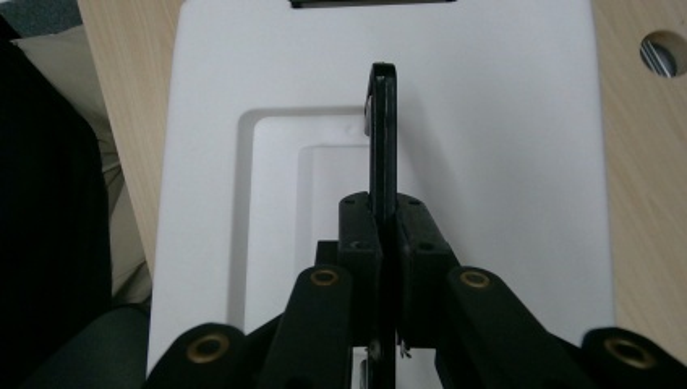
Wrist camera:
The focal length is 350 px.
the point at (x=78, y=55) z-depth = 42.6 centimeters
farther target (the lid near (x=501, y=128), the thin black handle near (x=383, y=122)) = the lid
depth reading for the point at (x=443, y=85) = 16.0 centimeters
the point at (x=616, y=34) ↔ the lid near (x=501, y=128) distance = 29.7 centimeters
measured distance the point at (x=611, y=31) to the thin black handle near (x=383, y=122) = 38.1 centimeters
